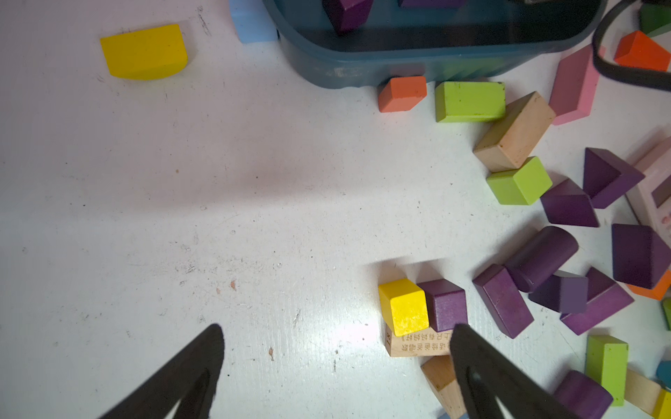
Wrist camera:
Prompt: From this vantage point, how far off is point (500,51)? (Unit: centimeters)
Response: Approximately 15.1cm.

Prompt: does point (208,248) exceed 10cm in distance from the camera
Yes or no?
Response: Yes.

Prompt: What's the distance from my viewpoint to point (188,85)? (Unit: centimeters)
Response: Approximately 18.4cm.

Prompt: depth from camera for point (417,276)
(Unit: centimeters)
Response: Approximately 21.6cm.

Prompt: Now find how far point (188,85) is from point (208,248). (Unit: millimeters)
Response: Approximately 121mm.

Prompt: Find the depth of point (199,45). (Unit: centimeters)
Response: Approximately 18.5cm.

